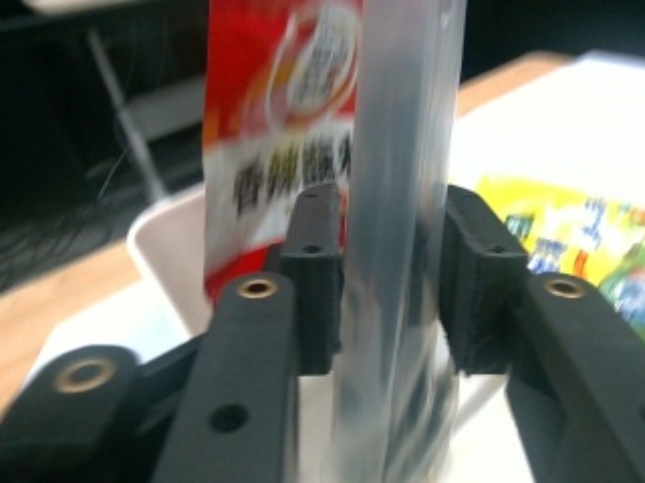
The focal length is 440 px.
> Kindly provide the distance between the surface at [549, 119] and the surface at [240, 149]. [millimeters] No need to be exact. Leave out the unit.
401
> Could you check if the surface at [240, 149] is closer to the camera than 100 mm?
No
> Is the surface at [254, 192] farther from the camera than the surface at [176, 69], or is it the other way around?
surface at [176, 69]
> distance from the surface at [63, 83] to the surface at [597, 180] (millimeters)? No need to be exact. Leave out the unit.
1527
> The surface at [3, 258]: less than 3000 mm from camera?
Yes
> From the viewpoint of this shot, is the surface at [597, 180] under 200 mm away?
No
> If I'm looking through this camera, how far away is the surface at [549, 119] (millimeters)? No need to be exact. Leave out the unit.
459
